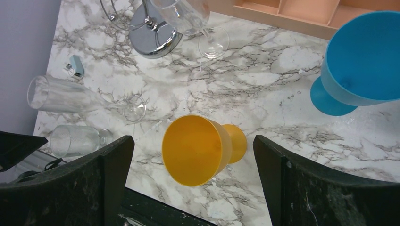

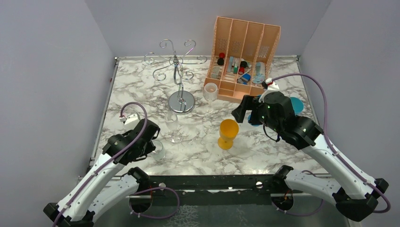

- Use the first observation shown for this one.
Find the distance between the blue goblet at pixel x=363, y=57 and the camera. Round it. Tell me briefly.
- Depth: 22 centimetres.
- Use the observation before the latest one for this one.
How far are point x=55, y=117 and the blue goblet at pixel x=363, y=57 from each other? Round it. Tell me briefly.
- roughly 73 centimetres
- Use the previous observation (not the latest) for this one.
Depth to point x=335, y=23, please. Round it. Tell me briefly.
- Maybe 34 centimetres.
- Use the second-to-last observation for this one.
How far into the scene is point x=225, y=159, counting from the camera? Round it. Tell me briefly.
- Around 24 centimetres.
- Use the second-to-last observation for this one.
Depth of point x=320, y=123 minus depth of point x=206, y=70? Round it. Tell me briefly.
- Around -9 centimetres, I think.
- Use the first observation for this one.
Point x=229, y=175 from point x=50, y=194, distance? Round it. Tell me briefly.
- Just about 35 centimetres.
